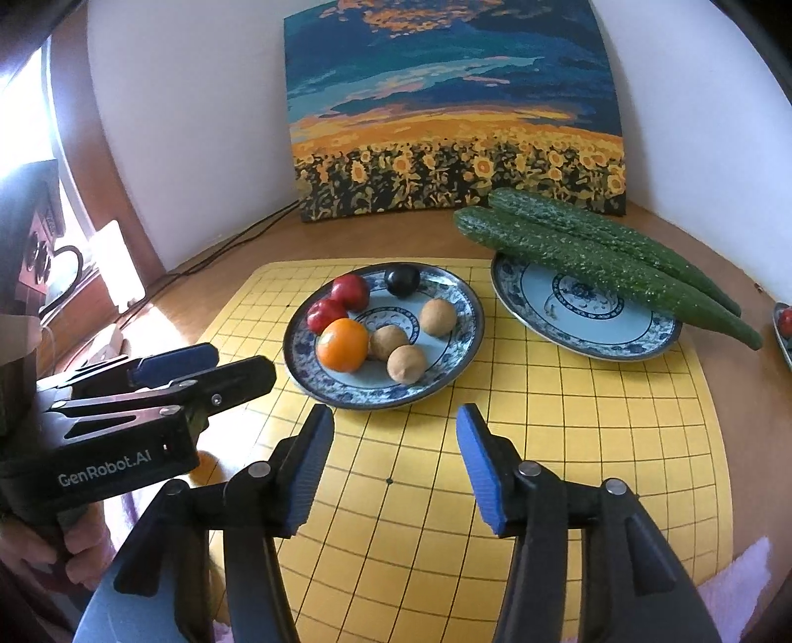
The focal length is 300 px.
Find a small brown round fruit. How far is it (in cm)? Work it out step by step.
Pixel: (386, 338)
Edge pixels: (370, 354), (401, 328)
Apparent size = sqrt((401 - 370)**2 + (354 - 328)**2) = 40 px
True size ~ 2.6 cm
Depth = focal length * true size / apparent size = 300 * 2.6 / 40 = 19.5 cm
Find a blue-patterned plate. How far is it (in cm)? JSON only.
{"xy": [367, 389], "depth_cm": 19.1}
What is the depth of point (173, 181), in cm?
37.1
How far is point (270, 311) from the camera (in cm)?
27.9
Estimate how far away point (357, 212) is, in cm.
41.2
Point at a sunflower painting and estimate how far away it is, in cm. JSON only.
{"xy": [419, 103], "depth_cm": 32.3}
